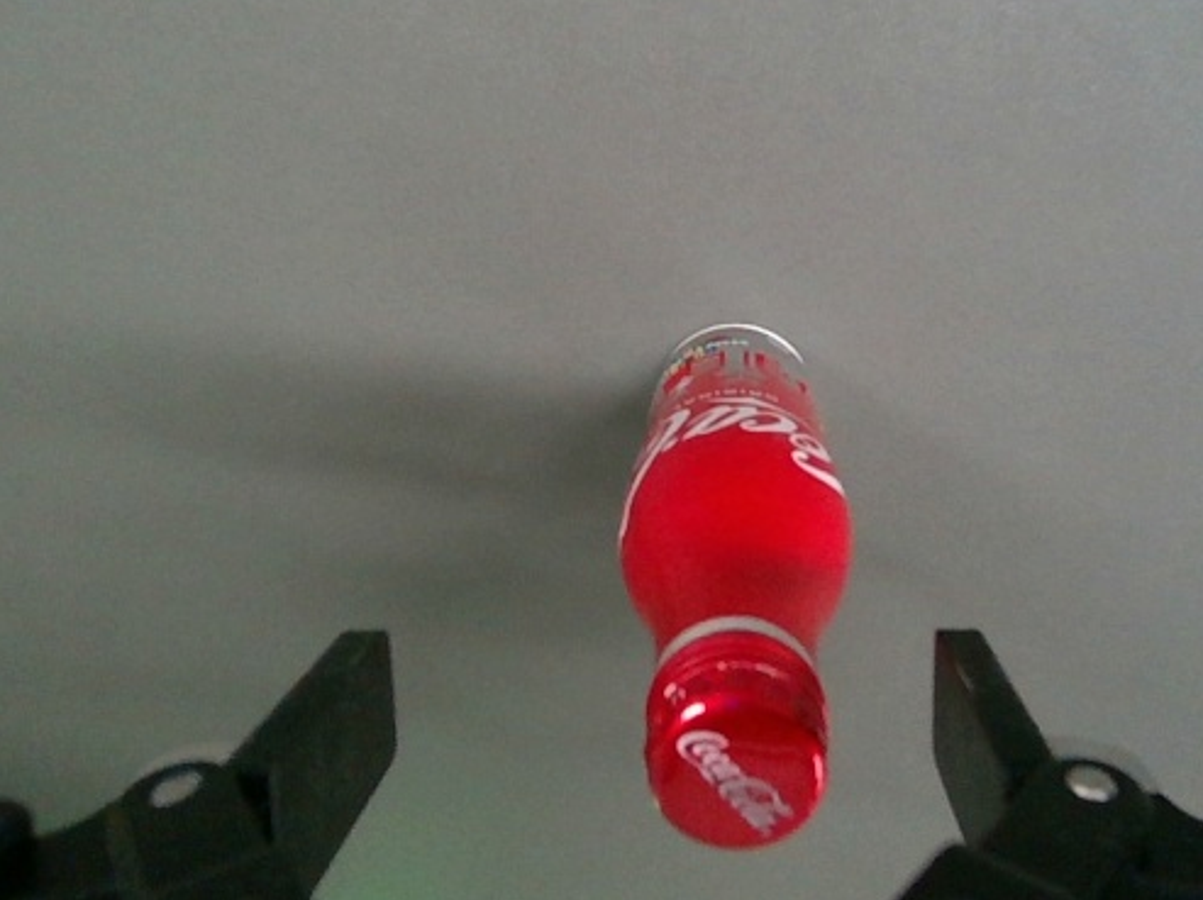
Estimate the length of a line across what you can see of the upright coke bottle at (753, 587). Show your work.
Physical span ≈ 4.5 cm
Opposite edges: (628, 587), (843, 587)
Span in pixels = 843 - 628 = 215 px
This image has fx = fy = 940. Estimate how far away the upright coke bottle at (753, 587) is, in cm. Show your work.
Depth = focal length · physical span / span in pixels = 940 · 4.5 / 215 = 19.7 cm
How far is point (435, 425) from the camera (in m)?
0.314
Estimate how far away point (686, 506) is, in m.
0.200
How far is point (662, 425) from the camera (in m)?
0.249
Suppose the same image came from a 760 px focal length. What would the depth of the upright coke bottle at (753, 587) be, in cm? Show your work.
Depth = focal length · physical span / span in pixels = 760 · 4.5 / 215 = 15.9 cm
